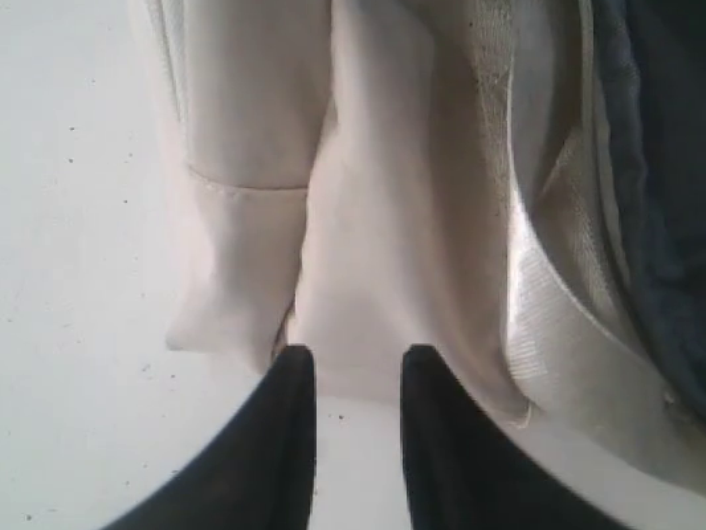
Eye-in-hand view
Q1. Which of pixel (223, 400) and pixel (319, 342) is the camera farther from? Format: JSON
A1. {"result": "pixel (223, 400)"}

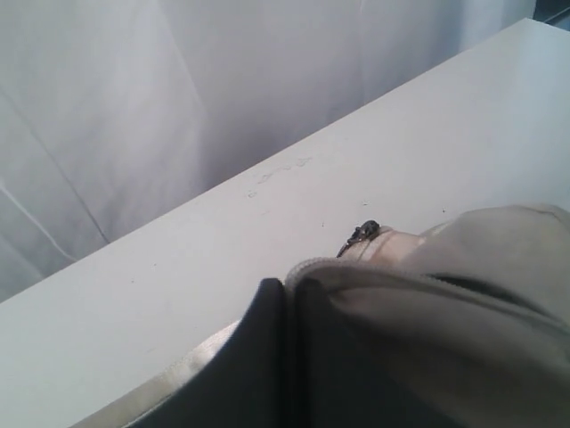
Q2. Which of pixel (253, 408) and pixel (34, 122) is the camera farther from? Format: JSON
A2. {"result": "pixel (34, 122)"}

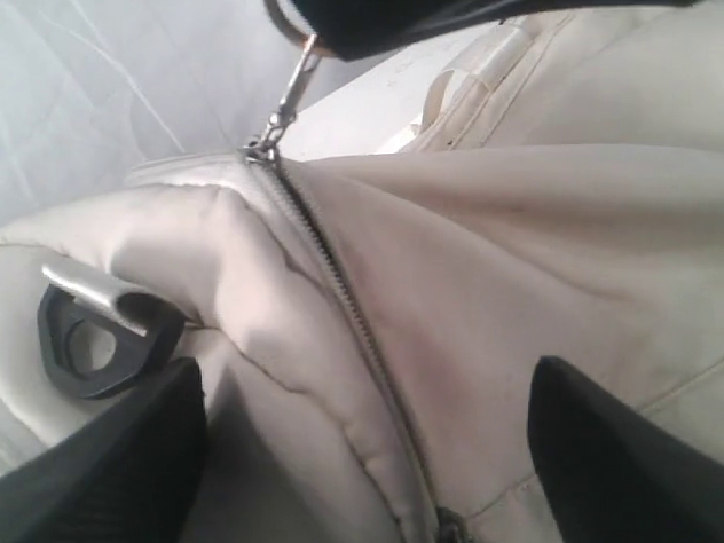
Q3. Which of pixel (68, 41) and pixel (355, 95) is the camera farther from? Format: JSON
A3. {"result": "pixel (355, 95)"}

